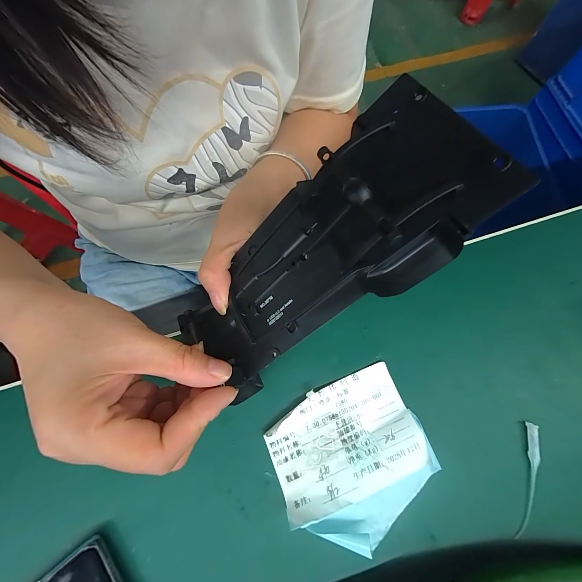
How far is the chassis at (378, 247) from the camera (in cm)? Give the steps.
Edges: (232, 404), (508, 153)
True size ≈ 18.6 cm
Apparent size = √((508 - 232)² + (404 - 153)²) = 373 px
Focal length ≈ 250 px
Depth = focal length · true size / apparent size = 250 · 18.6 / 373 = 12.5 cm
